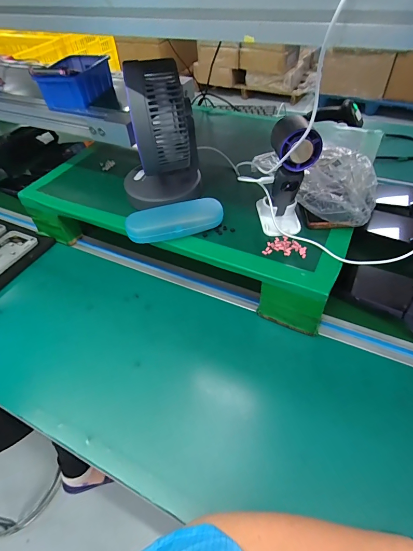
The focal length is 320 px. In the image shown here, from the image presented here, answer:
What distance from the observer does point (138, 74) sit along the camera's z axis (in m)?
0.41

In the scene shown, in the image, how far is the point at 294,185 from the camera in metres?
0.46

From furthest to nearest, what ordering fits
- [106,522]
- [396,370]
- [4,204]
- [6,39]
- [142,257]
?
[6,39], [106,522], [4,204], [142,257], [396,370]

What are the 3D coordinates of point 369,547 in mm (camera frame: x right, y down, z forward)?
(147, 245, 284)

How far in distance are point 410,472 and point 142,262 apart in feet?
1.67

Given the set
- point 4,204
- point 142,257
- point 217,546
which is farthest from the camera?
point 4,204

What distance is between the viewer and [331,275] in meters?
0.44

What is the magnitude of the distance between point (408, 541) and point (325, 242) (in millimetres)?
351

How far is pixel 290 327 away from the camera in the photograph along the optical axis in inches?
19.56

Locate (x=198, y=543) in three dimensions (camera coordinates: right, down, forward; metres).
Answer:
(-0.007, 0.222, 0.261)

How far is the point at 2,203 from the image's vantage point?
0.82m

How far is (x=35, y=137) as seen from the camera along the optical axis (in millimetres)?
1041

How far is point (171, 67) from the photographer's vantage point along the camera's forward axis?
439mm

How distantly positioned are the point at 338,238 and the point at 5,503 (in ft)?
3.88

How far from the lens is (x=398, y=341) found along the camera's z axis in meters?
0.46

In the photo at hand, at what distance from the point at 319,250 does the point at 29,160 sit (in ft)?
2.97

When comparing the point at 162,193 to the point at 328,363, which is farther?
the point at 162,193

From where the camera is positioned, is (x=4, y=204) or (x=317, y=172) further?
(x=4, y=204)

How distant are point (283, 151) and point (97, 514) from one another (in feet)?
3.63

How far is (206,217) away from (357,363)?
0.31 metres

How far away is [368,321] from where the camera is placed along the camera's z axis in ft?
1.66

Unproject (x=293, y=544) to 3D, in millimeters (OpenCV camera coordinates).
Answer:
(78, 241, 283)
